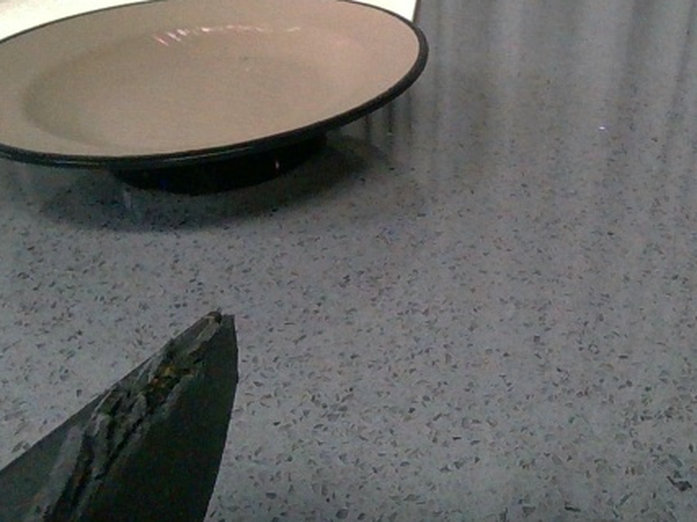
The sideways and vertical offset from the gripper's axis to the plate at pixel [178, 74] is 15.9 cm left and 6.5 cm down.
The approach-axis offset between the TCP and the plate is 29.0 cm.
